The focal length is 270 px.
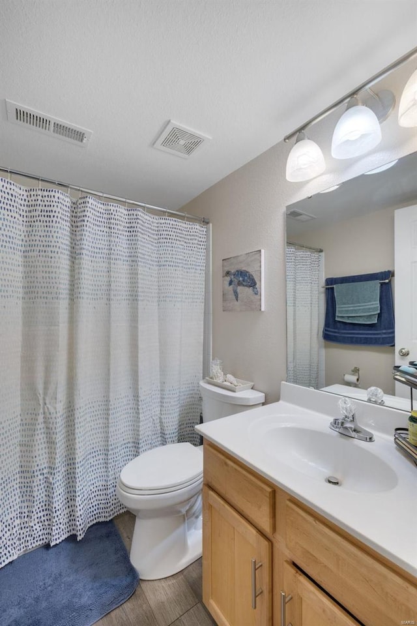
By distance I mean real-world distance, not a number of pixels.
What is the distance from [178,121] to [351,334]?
4.26 feet

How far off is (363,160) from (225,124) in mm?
675

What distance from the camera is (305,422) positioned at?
3.67 feet

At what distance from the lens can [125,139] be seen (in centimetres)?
144

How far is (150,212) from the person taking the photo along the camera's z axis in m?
2.32

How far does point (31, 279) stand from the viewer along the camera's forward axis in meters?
1.42

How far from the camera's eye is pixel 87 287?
1.55 metres

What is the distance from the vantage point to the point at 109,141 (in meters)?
1.46

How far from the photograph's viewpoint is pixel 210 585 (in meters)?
1.03

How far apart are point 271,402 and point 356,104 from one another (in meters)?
1.41

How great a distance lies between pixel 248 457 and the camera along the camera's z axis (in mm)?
840

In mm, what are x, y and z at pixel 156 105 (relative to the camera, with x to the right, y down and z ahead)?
(-235, -942, 1206)

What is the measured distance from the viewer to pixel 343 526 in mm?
575

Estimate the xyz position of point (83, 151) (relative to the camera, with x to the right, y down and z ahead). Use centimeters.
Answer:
(-72, -94, 154)

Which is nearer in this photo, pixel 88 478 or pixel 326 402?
pixel 326 402

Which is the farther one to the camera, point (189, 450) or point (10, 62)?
point (189, 450)

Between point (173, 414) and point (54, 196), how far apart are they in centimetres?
153

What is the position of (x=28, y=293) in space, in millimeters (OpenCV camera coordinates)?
(-959, -102, 1414)

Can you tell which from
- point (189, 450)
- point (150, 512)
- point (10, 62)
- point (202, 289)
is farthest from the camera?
point (202, 289)

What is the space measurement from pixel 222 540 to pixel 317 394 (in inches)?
26.9

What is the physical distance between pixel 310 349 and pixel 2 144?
6.47 feet

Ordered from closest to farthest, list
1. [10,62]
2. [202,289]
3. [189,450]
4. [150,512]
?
[10,62], [150,512], [189,450], [202,289]

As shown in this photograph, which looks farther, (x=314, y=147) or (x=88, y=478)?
(x=88, y=478)
